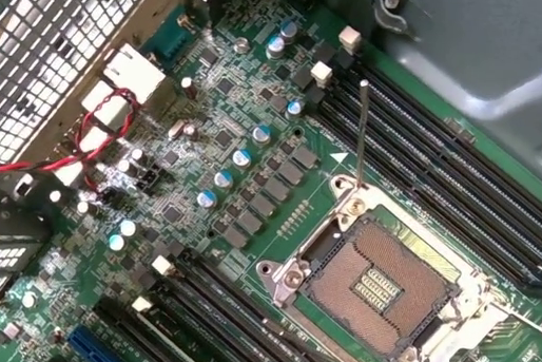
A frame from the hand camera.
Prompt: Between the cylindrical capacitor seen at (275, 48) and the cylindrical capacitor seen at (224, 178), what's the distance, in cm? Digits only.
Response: 6.8

